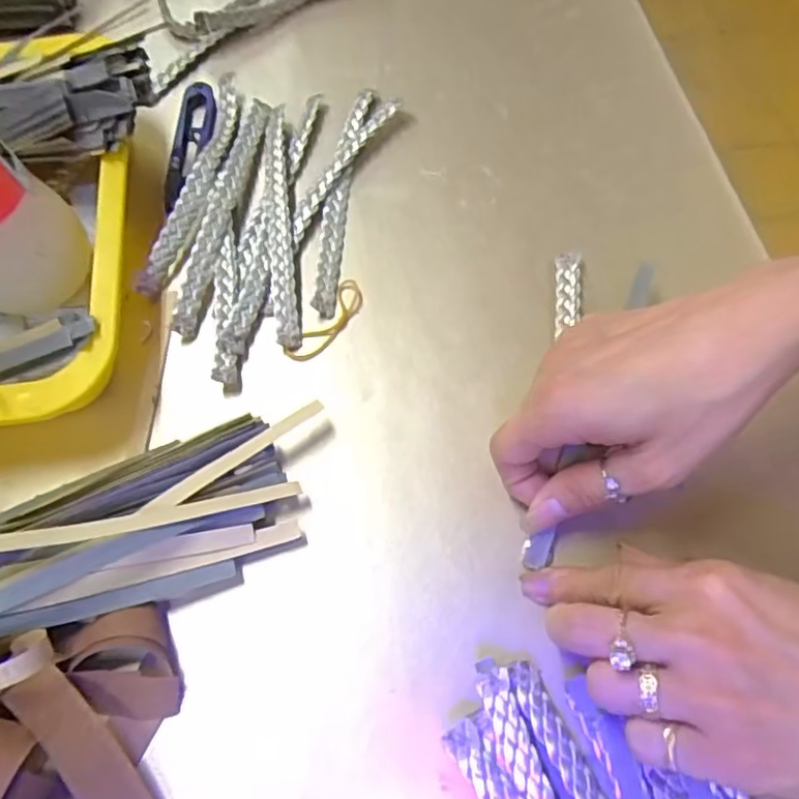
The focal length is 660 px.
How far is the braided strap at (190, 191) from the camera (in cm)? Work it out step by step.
Edges: (235, 87), (149, 296)
True span ≈ 13.3 cm
Span in the image = √((235 − 149)² + (296 − 87)²) = 226 px
Depth = focal length × true span / span in the image = 660 × 13.3 / 226 = 38.8 cm
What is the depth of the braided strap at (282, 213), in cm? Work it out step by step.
Edges: (273, 111), (290, 350)
True span ≈ 13.6 cm
Span in the image = √((290 − 273)² + (350 − 111)²) = 240 px
Depth = focal length × true span / span in the image = 660 × 13.6 / 240 = 37.4 cm
